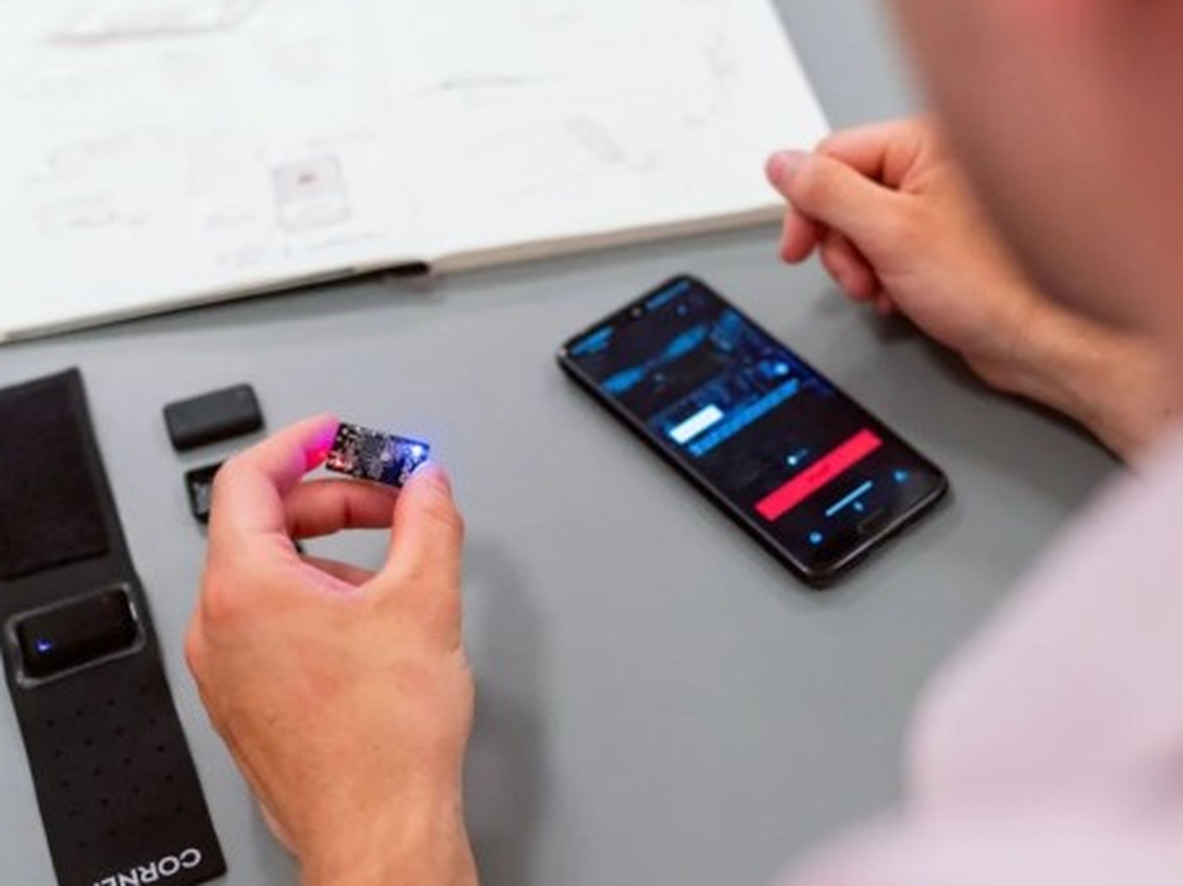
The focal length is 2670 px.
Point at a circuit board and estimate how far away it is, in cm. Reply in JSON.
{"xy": [376, 457], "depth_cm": 103.7}
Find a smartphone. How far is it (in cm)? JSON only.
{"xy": [754, 428], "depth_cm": 108.1}
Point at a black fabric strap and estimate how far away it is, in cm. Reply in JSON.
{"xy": [79, 657], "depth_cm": 103.2}
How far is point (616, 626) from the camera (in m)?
1.036
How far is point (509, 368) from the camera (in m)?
1.122
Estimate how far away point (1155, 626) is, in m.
0.709
